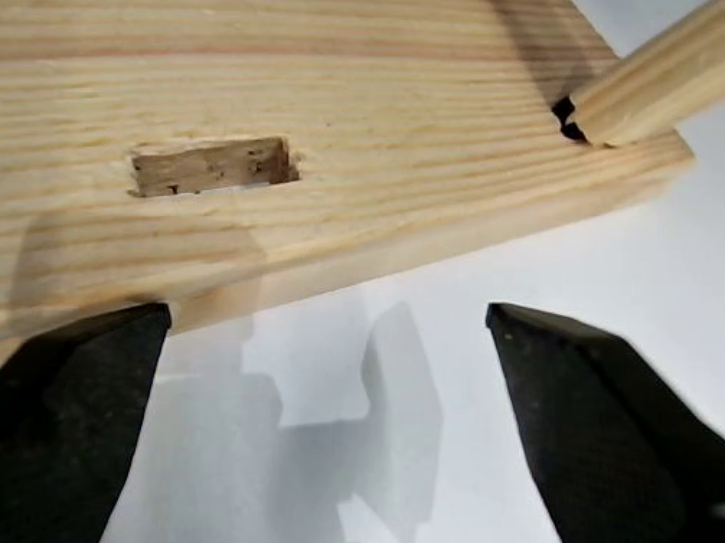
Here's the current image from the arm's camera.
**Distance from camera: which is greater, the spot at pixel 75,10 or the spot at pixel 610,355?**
The spot at pixel 75,10 is farther.

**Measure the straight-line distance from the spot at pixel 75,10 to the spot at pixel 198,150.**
0.055 m or so.

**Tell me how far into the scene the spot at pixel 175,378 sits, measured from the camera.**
About 0.106 m from the camera.

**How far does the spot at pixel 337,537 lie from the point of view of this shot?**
0.101 m from the camera.

